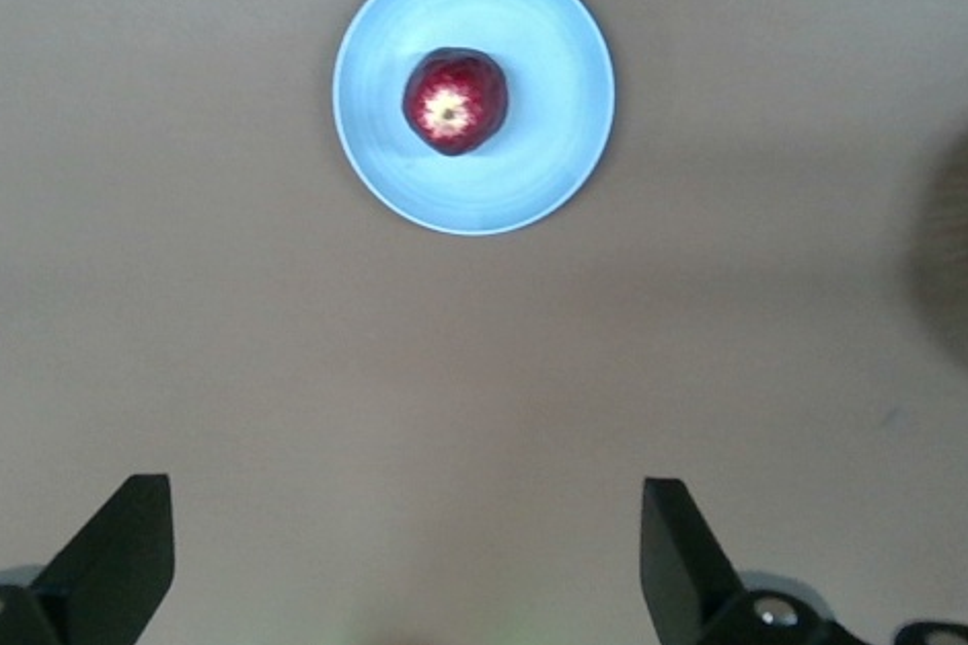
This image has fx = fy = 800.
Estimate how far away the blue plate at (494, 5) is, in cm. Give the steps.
True size: about 20.2 cm
Edge pixels: (333, 93), (613, 93)
Apparent size = 613 - 333 = 280 px
Depth = focal length * true size / apparent size = 800 * 20.2 / 280 = 57.7 cm
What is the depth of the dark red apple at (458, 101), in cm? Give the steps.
True size: about 6.8 cm
Edge pixels: (420, 62), (492, 135)
Apparent size = sqrt((492 - 420)^2 + (135 - 62)^2) = 103 px
Depth = focal length * true size / apparent size = 800 * 6.8 / 103 = 52.8 cm
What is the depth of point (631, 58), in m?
0.579
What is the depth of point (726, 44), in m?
0.572
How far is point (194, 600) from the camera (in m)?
0.705
